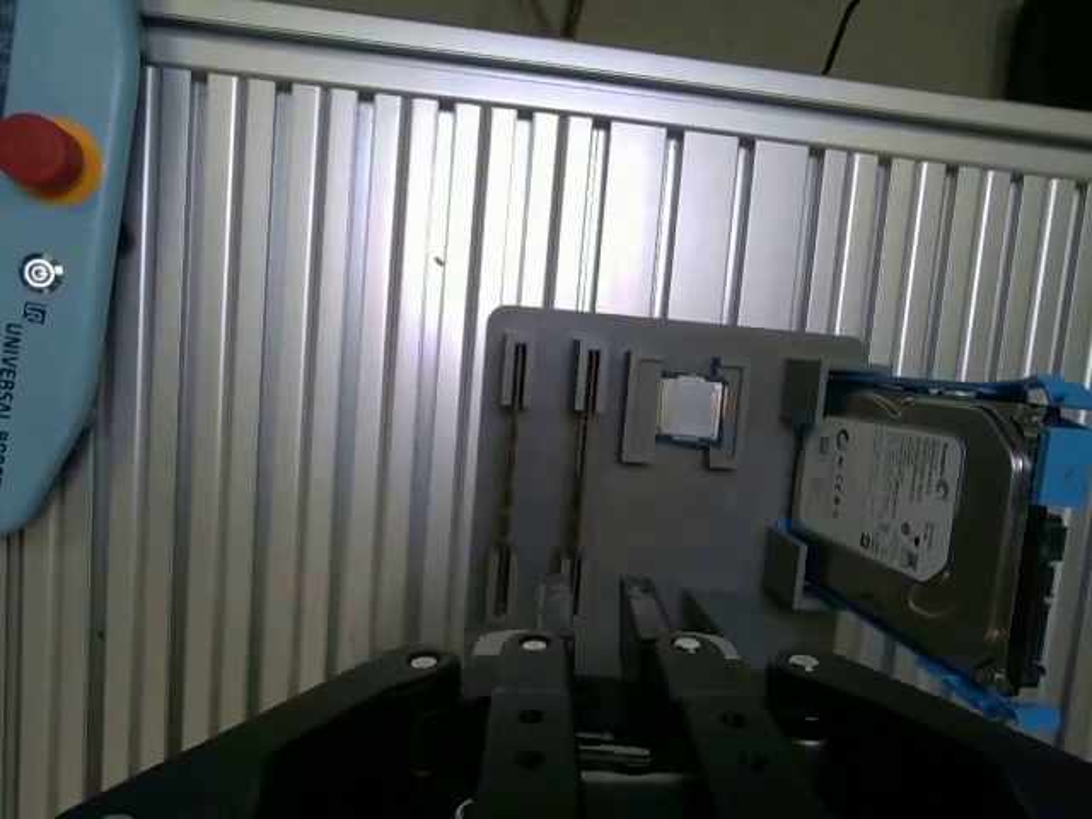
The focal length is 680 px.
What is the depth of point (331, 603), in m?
0.357
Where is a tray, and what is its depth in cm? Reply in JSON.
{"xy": [685, 529], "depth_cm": 36.5}
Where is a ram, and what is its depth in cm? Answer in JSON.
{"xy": [577, 487], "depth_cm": 35.3}
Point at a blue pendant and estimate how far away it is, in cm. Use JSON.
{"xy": [43, 255], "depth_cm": 29.6}
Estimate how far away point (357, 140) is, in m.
0.337
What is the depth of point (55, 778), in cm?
35.3
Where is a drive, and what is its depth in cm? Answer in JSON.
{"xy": [913, 512], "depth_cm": 27.0}
